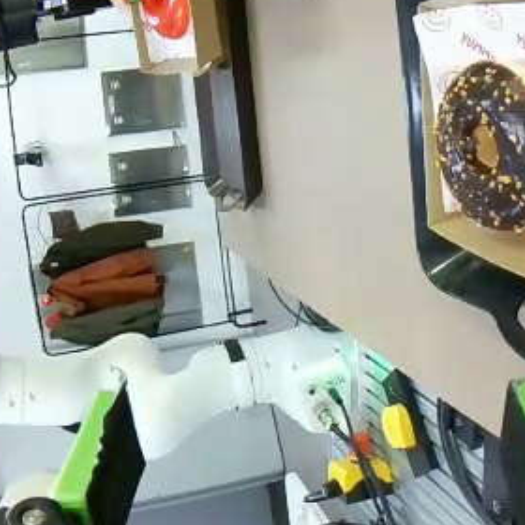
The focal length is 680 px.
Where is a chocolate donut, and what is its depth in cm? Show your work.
Pixel: (509, 182)
Edges: (499, 64), (499, 229)
Apparent size = 229 - 64 = 165 px
Physical size ~ 8.8 cm
Distance from the camera = focal length * physical size / apparent size = 680 * 8.8 / 165 = 36.3 cm
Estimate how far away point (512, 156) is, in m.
0.337
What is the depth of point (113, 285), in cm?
422.2
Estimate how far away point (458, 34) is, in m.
0.362
